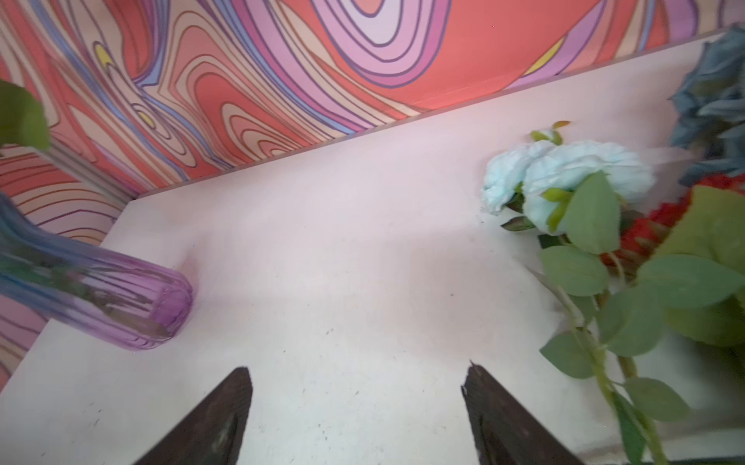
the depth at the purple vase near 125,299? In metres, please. Depth: 0.311 metres.
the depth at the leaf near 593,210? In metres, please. Depth: 0.177 metres.
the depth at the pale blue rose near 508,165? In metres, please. Depth: 0.238 metres.
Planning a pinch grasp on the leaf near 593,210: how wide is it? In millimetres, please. It's about 35 millimetres across.
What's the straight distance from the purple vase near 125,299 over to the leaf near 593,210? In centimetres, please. Just about 46.7 centimetres.
